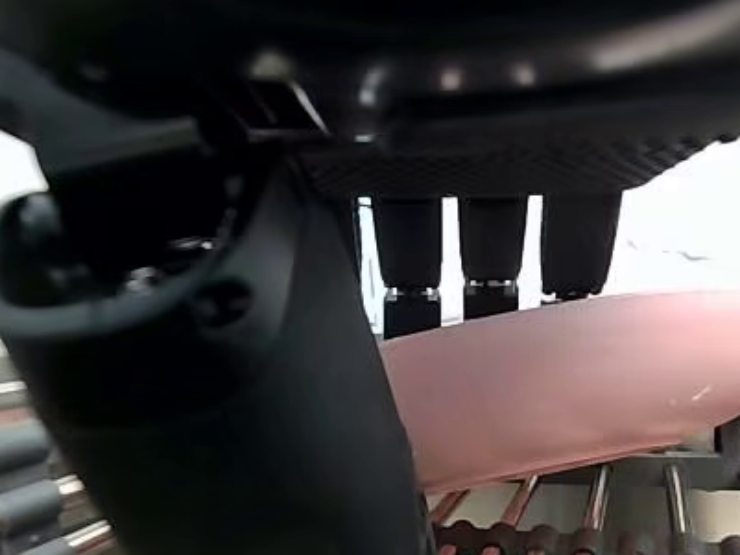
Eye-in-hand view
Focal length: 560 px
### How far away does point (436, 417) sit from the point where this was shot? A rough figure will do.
Somewhere near 9 cm.

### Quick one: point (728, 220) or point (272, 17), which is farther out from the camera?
The farther one is point (728, 220).

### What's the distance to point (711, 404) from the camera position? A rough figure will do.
The camera is 9 cm from point (711, 404).

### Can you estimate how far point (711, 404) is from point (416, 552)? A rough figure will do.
About 6 cm apart.

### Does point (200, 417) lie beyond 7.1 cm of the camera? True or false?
false

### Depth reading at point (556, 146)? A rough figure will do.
Around 7 cm.

